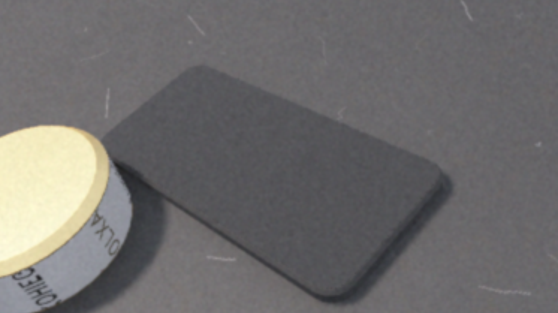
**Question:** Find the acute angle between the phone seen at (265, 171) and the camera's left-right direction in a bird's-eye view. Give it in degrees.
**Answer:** 42

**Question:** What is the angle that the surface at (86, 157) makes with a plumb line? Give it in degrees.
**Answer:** 90

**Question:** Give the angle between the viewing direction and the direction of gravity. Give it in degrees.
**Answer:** 46

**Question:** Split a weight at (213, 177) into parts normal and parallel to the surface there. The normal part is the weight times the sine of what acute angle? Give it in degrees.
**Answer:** 90

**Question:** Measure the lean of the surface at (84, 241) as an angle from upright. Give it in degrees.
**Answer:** 0

